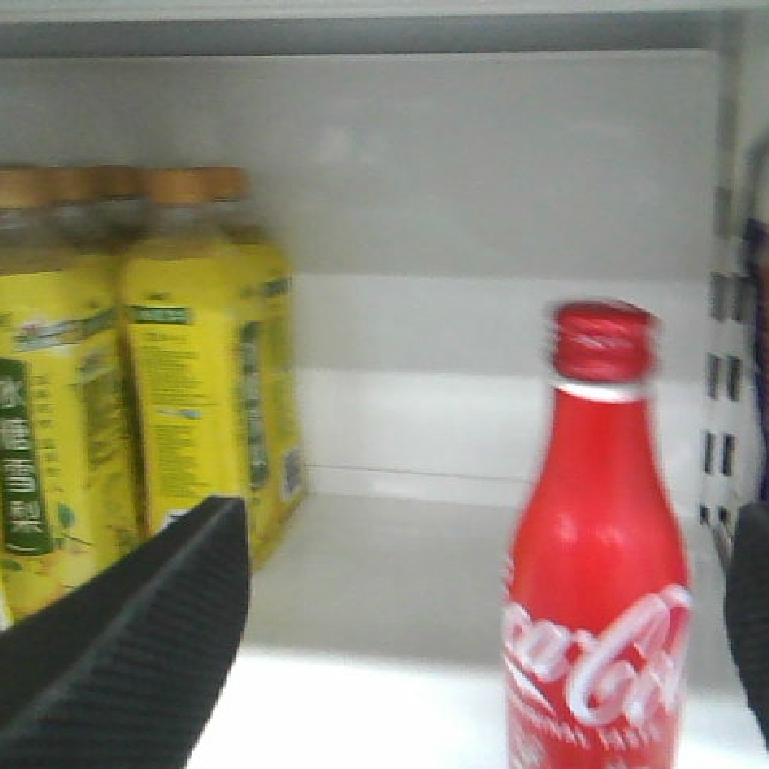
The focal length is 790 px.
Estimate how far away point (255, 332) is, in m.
0.445
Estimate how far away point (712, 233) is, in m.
0.470
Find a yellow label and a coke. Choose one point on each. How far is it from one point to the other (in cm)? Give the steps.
Yellow label: at (53, 380), depth ≈ 35.4 cm
Coke: at (595, 628), depth ≈ 21.3 cm
Gap in the image plane ≈ 23.2 cm
Depth gap = 35.4 − 21.3 = 14.1 cm
Straight-line distance = √(gap in the image plane² + depth gap²) = √(23.2² + 14.1²) = 27.1 cm
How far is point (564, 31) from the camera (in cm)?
40.3
